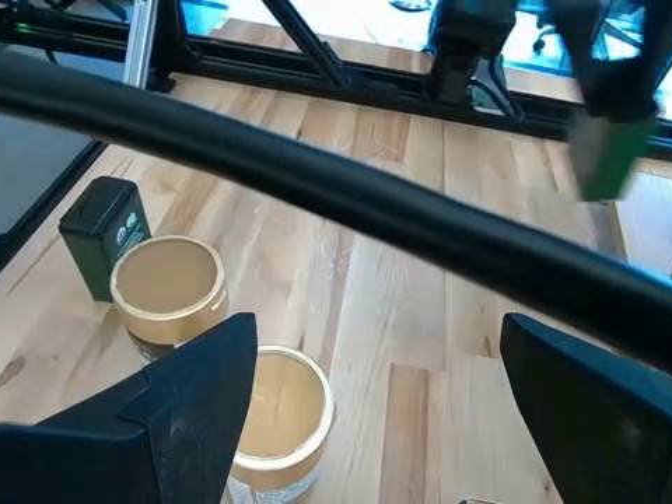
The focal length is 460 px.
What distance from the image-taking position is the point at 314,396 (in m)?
0.21

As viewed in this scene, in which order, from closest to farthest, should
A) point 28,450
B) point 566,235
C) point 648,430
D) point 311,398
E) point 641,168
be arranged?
point 28,450, point 648,430, point 311,398, point 566,235, point 641,168

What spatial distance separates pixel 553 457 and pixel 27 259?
1.370 feet

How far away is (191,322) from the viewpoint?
23.8cm

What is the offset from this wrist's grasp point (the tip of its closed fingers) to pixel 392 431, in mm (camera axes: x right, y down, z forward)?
(28, 105, 203)

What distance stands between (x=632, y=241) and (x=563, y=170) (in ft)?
0.55

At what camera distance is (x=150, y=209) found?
429 mm

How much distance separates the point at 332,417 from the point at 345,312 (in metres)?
0.18

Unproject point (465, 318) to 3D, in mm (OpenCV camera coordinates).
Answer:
(109, 56, 383)

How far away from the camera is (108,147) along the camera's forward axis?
0.48 metres

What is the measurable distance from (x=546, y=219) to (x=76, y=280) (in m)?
0.45

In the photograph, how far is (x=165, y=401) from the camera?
0.06 metres

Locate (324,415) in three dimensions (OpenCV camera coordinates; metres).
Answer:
(-0.005, 0.072, 0.201)

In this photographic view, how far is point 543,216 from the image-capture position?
0.48m

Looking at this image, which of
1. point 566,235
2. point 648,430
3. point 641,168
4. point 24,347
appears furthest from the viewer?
point 641,168

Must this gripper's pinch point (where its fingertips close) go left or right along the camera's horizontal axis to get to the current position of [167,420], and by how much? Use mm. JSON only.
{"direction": "left", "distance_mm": 35}

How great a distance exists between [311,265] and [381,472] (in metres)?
0.18

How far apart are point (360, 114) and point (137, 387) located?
21.73 inches

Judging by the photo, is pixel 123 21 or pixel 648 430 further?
pixel 123 21

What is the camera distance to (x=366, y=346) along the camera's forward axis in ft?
1.17

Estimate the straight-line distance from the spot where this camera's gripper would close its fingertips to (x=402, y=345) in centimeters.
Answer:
26.0

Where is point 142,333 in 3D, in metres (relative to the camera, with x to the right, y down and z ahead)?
(-0.102, 0.043, 0.239)

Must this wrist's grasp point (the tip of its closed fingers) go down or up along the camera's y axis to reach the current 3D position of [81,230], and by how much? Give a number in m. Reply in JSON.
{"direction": "up", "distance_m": 0.033}

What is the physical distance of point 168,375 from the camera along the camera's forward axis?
72mm

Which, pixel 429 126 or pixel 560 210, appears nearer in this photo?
pixel 560 210

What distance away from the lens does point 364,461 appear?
297 mm

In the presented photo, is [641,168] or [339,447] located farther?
[641,168]
